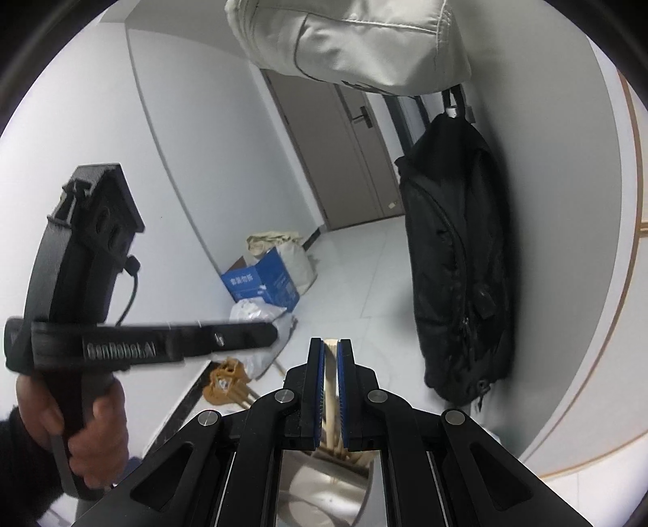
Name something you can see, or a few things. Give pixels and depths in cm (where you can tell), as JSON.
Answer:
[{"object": "steel container", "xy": [324, 495]}, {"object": "blue box", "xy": [263, 280], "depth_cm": 130.0}, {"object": "pale wooden chopstick", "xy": [330, 389]}]

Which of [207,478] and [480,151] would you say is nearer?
[207,478]

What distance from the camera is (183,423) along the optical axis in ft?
3.06

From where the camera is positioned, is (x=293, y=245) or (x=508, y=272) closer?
(x=508, y=272)

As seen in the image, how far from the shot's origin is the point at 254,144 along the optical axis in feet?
5.89

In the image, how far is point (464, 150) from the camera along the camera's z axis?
0.22 m

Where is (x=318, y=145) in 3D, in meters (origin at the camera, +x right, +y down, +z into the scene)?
(-0.130, -1.301, 2.156)

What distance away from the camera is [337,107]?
1.88 m

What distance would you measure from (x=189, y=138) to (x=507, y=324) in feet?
5.71

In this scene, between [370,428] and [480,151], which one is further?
[480,151]

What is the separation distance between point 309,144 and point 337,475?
2510mm

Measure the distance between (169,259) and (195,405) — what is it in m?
0.76

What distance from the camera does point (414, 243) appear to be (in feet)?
0.88

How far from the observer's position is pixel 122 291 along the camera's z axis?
81.4 cm

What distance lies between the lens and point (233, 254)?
4.923 feet

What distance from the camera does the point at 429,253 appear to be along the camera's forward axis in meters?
0.25

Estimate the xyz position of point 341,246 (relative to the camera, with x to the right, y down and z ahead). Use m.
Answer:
(0.082, -0.292, 2.122)

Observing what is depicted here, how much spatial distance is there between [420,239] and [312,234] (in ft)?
7.49
